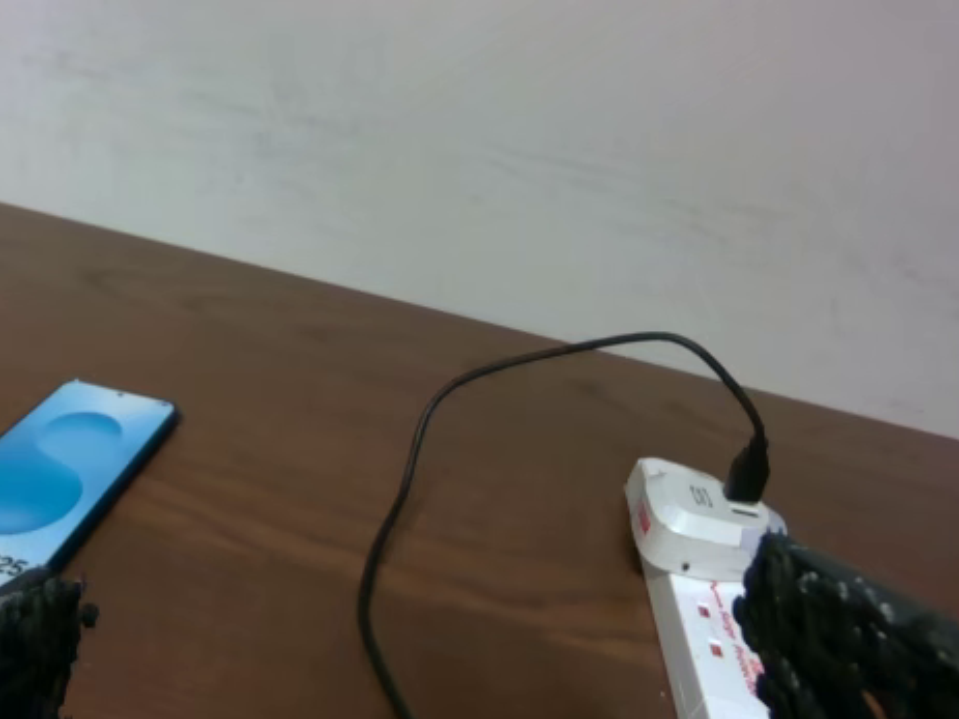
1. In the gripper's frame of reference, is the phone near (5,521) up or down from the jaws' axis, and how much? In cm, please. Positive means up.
-12.3
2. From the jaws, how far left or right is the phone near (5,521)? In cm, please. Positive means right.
-18.0
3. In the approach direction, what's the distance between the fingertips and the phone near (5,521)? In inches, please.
7.1
